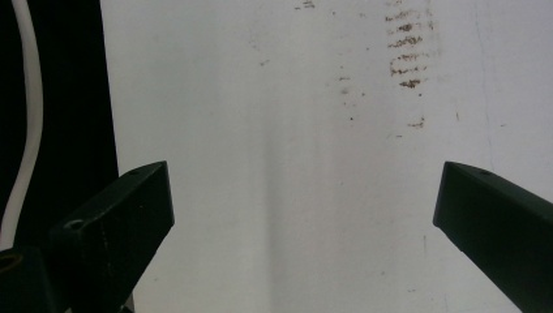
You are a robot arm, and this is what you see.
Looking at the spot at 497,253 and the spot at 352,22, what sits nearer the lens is the spot at 497,253.
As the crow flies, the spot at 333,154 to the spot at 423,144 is 7.4 centimeters.
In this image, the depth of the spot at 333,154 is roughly 22.6 centimeters.
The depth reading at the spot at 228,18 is 22.2 centimeters.
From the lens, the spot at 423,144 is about 22.9 centimeters away.
